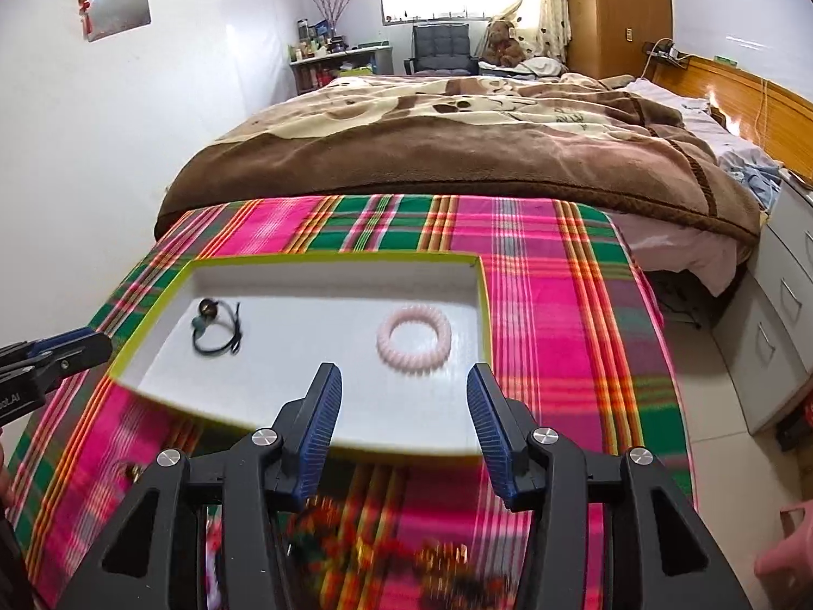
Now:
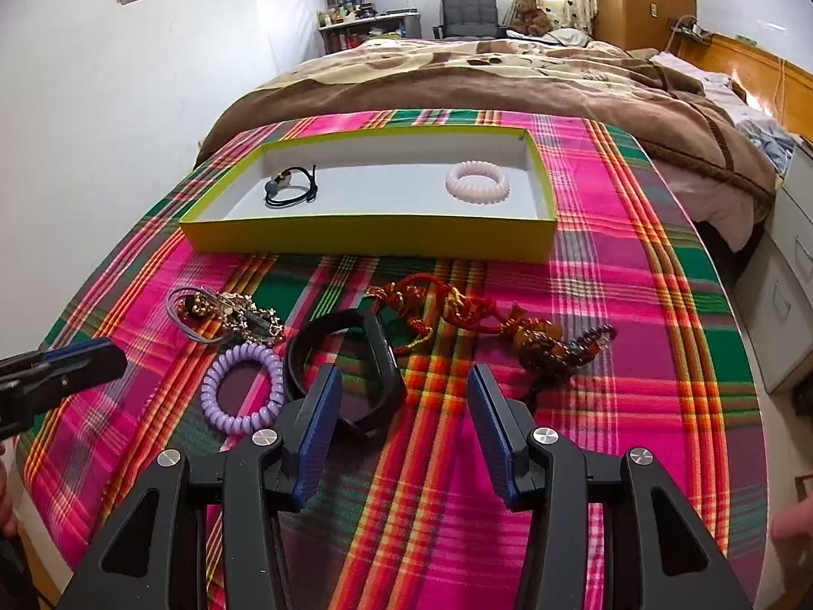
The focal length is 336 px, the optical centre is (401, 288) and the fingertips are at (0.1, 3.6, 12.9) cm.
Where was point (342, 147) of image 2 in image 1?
[271, 272]
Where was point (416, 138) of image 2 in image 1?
[350, 267]
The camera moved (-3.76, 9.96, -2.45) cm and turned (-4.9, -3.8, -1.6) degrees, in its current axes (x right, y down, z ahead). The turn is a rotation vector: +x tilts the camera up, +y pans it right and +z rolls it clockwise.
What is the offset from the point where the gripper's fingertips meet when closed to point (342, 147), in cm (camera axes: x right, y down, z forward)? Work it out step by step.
In image 1: (271, 272)
Lens distortion: too large to triangulate
Depth ~ 31.2 cm
Right of the camera ~ -5.9 cm
Down from the camera ~ -14.2 cm
Offset = (right, down, depth) - fingertips = (-5.9, -14.2, 31.2) - (0.1, 3.6, 12.9) = (-6.0, -17.8, 18.3) cm
Between the fingers? no
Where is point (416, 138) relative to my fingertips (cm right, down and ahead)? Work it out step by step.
In image 1: (350, 267)
Lens distortion: too large to triangulate
Depth ~ 29.3 cm
Right of the camera ~ 1.5 cm
Down from the camera ~ -14.1 cm
Offset = (right, down, depth) - fingertips = (1.5, -14.1, 29.3) - (0.1, 3.6, 12.9) = (1.4, -17.7, 16.4) cm
Between the fingers? no
